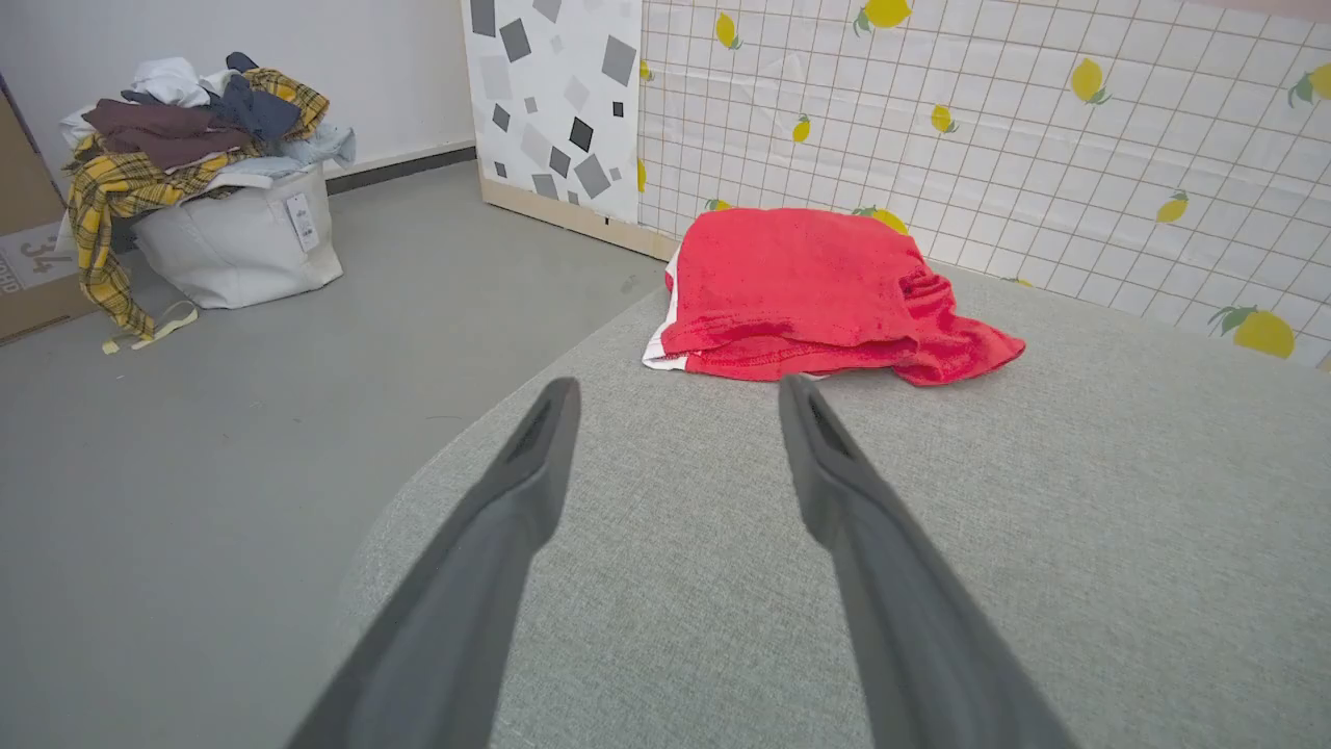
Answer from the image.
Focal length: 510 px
Hey, how wide's the pale laundry bag near (238, 238)?

around 21.9 centimetres

